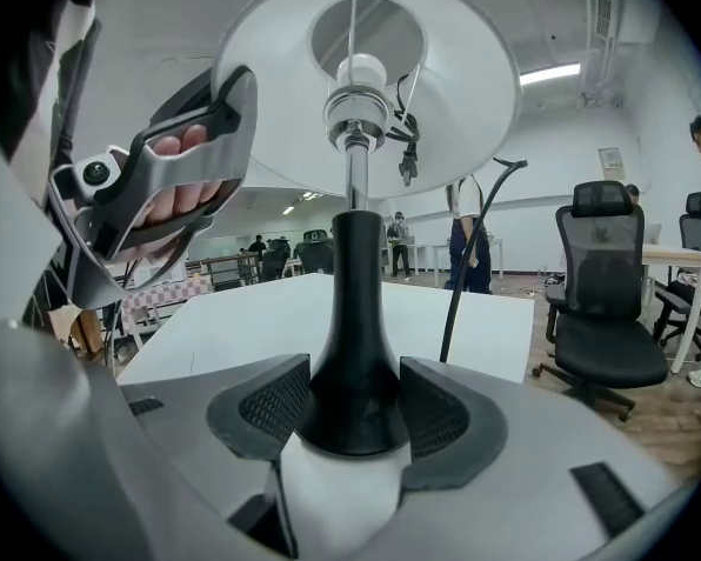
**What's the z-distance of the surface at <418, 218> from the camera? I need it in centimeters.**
~411.9 cm.

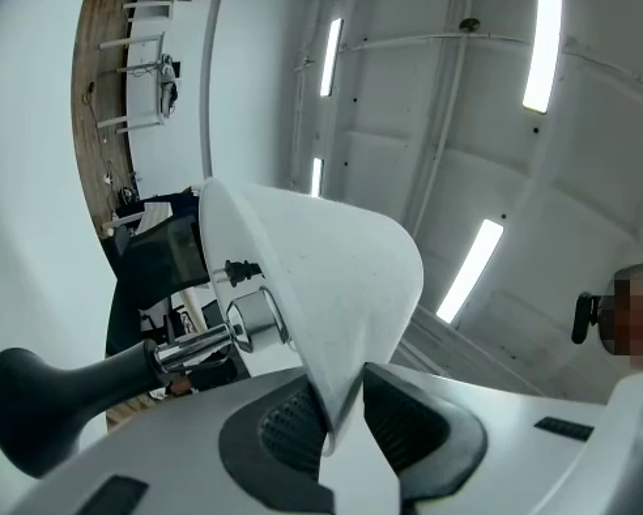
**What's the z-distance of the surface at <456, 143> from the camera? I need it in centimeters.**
~190.5 cm.

